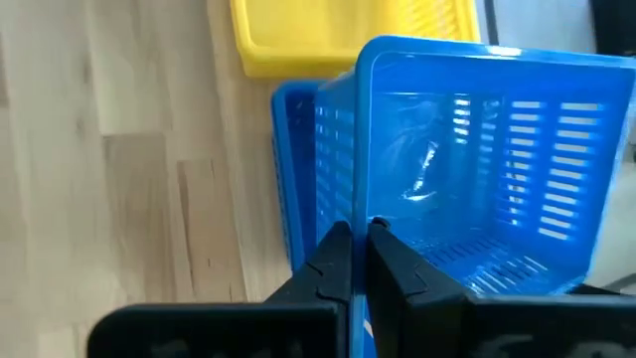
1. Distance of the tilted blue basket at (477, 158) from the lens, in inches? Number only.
8.7
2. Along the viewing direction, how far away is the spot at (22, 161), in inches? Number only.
7.6
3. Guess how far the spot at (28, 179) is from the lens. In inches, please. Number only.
7.6
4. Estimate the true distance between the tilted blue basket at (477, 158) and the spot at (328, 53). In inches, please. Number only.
5.1
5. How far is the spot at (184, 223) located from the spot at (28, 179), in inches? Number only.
3.7
